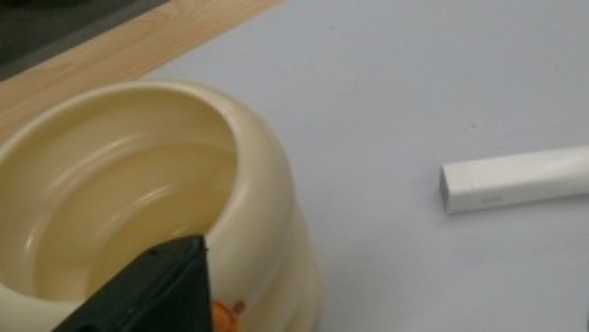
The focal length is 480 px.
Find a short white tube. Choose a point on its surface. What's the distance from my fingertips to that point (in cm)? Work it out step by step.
Where the fingertips would meet: at (390, 262), depth: about 11.4 cm
Short white tube: at (535, 174), depth: about 23.0 cm
Forward = object depth - fingertip depth = 23.0 - 11.4 = 11.6 cm
Right of the fingertips: about 8.0 cm
Down from the fingertips: about -3.5 cm
Distance = sqrt(forward^2 + right^2 + down^2) = sqrt(11.6^2 + 8.0^2 + (-3.5)^2) = 14.5 cm
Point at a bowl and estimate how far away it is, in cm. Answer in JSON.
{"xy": [124, 207], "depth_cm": 19.0}
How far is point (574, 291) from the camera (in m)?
0.22
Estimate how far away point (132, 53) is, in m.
0.36
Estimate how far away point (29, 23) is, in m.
1.36
